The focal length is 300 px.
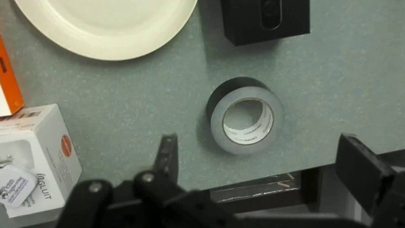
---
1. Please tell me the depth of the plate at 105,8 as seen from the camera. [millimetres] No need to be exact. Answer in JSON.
{"answer_mm": 421}
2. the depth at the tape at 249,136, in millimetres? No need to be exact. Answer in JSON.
{"answer_mm": 500}
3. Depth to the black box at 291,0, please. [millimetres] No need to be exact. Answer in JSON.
{"answer_mm": 377}
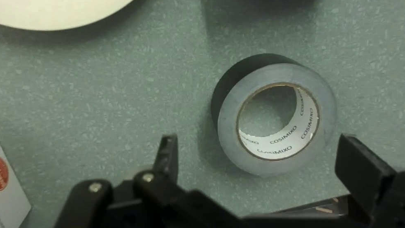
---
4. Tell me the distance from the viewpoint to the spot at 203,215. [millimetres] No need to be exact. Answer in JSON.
{"answer_mm": 88}
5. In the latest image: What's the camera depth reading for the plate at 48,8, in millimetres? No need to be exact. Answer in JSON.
{"answer_mm": 265}
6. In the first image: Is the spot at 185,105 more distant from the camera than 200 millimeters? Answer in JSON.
{"answer": true}
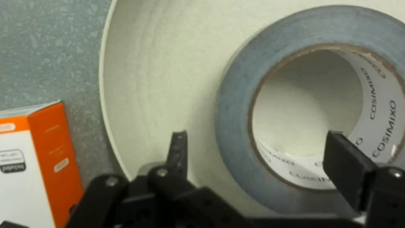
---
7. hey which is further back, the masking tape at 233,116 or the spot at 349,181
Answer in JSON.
{"answer": "masking tape at 233,116"}
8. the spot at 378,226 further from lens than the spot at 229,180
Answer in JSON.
{"answer": false}
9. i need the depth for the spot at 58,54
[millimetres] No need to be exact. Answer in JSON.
{"answer_mm": 220}
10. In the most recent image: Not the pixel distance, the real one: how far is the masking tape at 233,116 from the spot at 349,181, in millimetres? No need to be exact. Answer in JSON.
{"answer_mm": 62}
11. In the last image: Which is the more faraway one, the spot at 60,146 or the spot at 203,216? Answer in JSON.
{"answer": "spot at 60,146"}
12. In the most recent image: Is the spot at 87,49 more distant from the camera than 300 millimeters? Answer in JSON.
{"answer": false}
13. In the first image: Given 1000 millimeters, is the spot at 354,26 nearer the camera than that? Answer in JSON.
{"answer": true}
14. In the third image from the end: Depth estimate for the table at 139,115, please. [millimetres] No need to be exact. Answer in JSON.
{"answer_mm": 498}
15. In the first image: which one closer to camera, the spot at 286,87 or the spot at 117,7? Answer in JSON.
{"answer": "spot at 117,7"}
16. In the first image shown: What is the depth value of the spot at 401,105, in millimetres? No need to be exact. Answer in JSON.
{"answer_mm": 540}
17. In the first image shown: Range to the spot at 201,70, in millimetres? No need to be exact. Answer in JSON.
{"answer_mm": 478}
